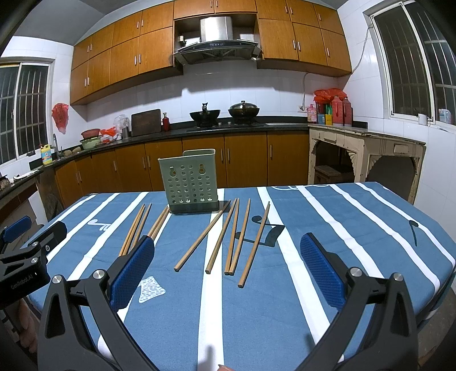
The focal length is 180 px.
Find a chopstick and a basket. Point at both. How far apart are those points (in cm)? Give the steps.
Chopstick: at (200, 239), depth ≈ 32.7 cm
Basket: at (189, 177), depth ≈ 40.4 cm
Difference in the image plane ≈ 12.8 cm
Depth difference = 40.4 − 32.7 = 7.7 cm
Distance = √(difference in the image plane² + depth difference²) = √(12.8² + 7.7²) = 14.9 cm
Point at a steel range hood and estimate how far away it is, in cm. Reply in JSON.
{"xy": [217, 45], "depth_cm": 131.0}
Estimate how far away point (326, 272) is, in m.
0.071
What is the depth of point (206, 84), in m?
1.840
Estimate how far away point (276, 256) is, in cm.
27.6
